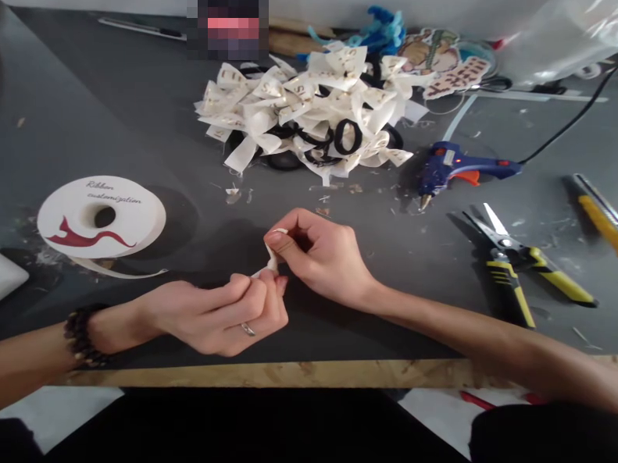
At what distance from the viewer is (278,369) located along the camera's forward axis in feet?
0.90

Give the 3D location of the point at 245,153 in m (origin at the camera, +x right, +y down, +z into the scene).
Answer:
(-0.077, -0.125, 0.284)

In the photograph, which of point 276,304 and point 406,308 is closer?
point 276,304

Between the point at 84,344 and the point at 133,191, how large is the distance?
0.19 meters

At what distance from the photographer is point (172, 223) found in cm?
26.4

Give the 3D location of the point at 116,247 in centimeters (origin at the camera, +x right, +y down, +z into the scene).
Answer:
(-19.4, 2.2, 22.3)

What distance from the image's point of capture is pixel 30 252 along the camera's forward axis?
0.741 ft

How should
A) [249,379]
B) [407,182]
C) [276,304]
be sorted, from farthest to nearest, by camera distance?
[407,182] → [249,379] → [276,304]

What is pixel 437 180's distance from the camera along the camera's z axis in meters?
0.33

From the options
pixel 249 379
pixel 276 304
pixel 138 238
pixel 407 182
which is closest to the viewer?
pixel 276 304

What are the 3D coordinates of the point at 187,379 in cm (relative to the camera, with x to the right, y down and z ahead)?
(-12.6, 20.3, 25.2)

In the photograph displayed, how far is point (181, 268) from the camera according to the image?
0.843 ft

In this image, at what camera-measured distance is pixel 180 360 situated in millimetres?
253

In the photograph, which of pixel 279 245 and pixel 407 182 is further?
pixel 407 182

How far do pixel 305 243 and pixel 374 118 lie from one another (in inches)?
7.85

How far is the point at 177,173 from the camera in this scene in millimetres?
272

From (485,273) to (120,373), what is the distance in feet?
1.45

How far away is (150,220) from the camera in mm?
234

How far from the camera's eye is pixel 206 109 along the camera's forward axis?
10.23 inches

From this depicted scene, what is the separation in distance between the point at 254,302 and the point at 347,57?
28.0 centimetres

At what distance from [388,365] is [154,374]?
25.1cm

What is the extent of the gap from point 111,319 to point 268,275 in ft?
0.48

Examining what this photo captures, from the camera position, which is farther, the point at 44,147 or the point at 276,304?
the point at 44,147
